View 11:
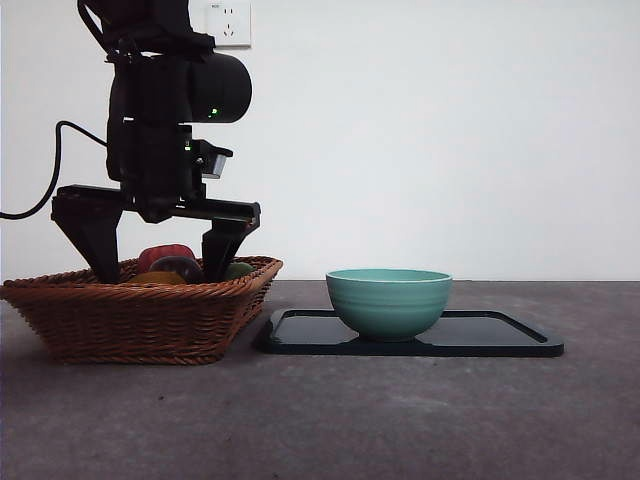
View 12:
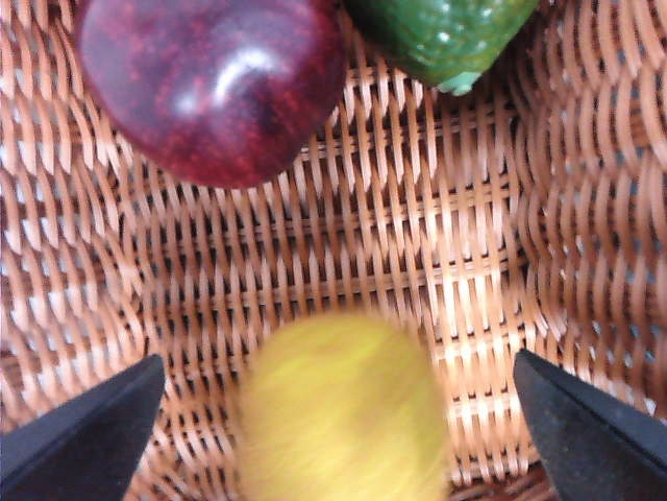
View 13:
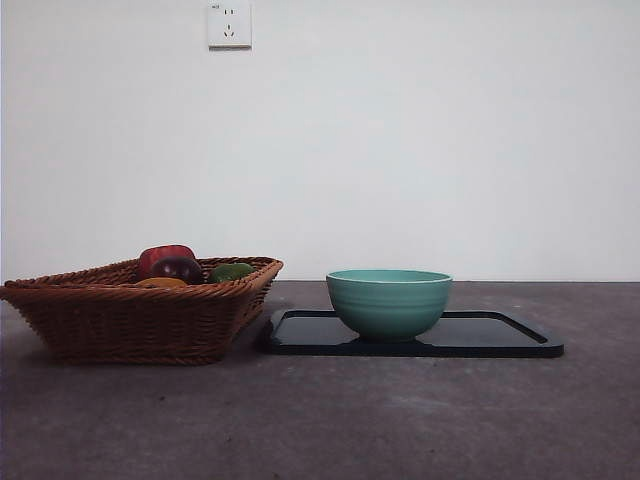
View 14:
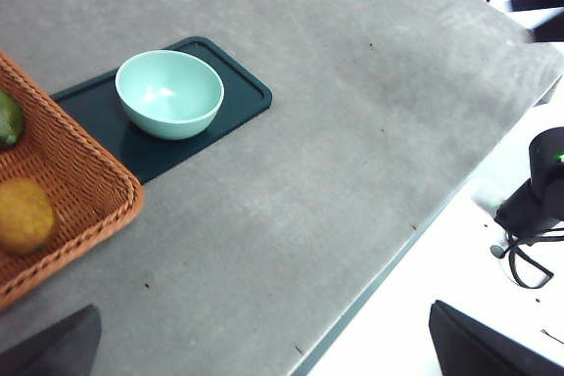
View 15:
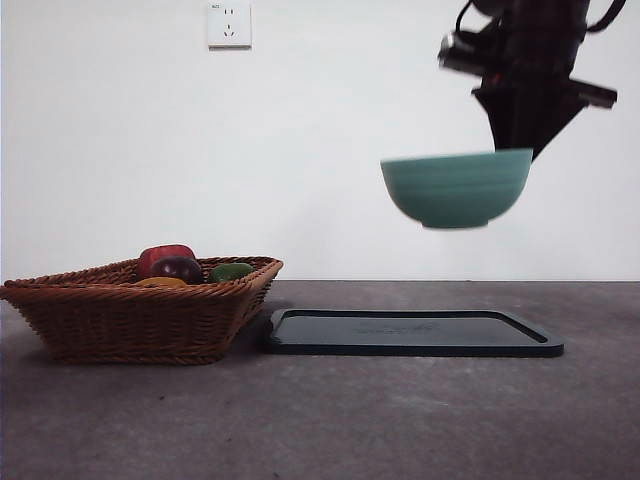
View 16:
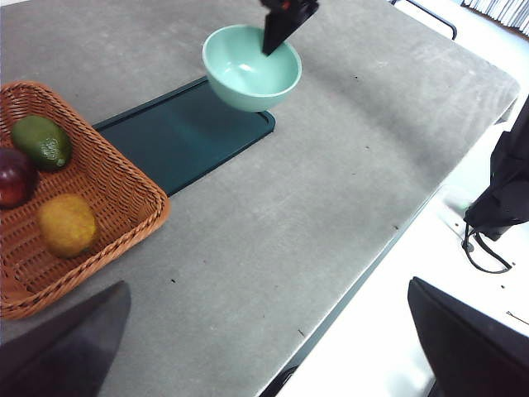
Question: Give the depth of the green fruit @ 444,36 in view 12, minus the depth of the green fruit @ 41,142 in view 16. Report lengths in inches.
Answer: -13 inches.

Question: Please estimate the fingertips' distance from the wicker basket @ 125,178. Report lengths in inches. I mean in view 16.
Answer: ~15 inches.

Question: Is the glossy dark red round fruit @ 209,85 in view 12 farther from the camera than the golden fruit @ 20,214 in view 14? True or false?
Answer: False.

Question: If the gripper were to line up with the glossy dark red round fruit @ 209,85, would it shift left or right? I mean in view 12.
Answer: Left.

